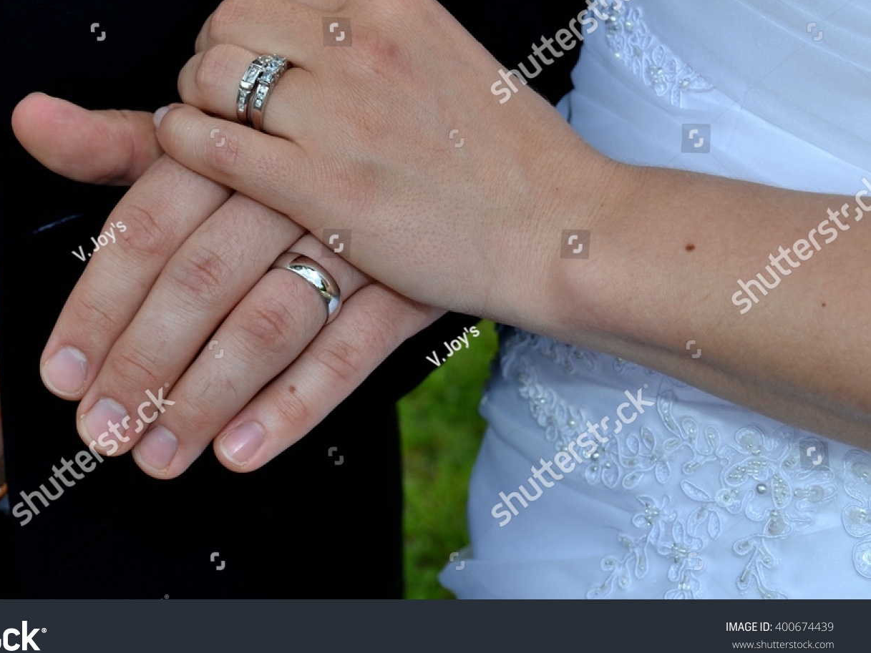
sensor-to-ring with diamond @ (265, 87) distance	42.9 centimetres.
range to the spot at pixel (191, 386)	43.5 centimetres.
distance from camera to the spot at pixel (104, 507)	47.4 centimetres.
